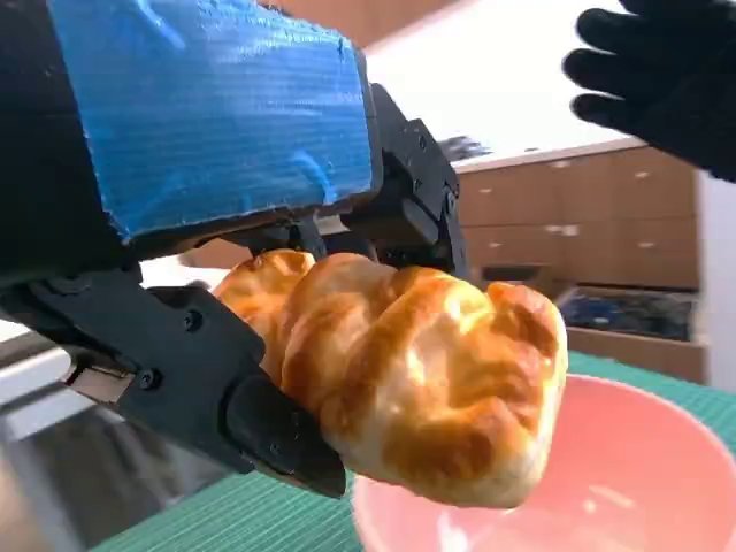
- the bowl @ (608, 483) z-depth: 30 cm
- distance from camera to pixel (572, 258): 194 cm
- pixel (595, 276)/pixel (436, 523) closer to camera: pixel (436, 523)
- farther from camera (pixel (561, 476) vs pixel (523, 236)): pixel (523, 236)
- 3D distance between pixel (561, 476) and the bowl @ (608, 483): 3 cm
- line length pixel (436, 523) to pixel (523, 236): 190 cm
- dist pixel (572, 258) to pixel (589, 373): 159 cm
